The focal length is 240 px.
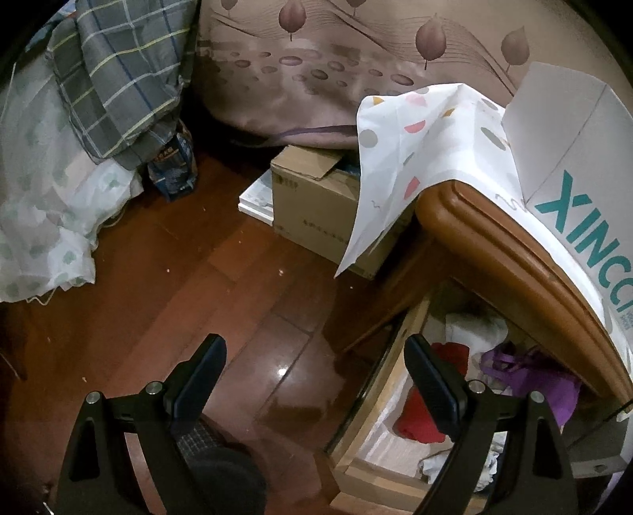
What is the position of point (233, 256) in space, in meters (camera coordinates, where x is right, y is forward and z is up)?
(-0.217, 0.623, 0.034)

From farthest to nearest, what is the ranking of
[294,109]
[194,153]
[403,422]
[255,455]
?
[194,153]
[294,109]
[255,455]
[403,422]

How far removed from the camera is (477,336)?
263 millimetres

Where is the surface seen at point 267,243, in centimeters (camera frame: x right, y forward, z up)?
(-13.0, 65.2, 6.9)

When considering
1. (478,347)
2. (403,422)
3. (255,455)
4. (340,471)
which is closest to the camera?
(340,471)

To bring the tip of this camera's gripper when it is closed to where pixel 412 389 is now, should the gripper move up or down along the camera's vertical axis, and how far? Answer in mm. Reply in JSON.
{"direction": "down", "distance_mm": 112}

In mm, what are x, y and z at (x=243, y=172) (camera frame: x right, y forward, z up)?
(-255, 787, 340)

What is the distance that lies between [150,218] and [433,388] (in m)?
0.85

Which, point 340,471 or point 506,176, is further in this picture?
point 340,471

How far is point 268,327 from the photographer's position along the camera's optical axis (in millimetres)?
543

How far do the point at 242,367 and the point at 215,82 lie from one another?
744 millimetres

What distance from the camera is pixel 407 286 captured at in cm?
22.5

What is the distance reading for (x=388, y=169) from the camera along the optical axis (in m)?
0.35

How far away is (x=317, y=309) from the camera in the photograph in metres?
0.58

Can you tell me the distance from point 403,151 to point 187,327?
0.58 metres

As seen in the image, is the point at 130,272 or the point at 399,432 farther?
the point at 130,272

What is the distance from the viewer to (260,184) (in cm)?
69.4

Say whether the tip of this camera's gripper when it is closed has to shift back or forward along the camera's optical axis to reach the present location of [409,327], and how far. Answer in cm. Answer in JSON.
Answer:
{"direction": "forward", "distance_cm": 11.2}

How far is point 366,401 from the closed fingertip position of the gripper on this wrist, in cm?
14.9

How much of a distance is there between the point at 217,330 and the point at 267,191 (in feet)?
1.35

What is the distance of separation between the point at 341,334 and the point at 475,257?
467 millimetres

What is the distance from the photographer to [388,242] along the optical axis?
506mm

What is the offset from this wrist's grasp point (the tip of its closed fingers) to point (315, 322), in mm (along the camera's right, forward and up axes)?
(1, 431, -90)

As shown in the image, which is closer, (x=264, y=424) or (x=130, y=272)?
(x=264, y=424)

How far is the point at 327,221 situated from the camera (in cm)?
52.0

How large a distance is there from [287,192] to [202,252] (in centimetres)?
29.9

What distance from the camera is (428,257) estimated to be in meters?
0.18
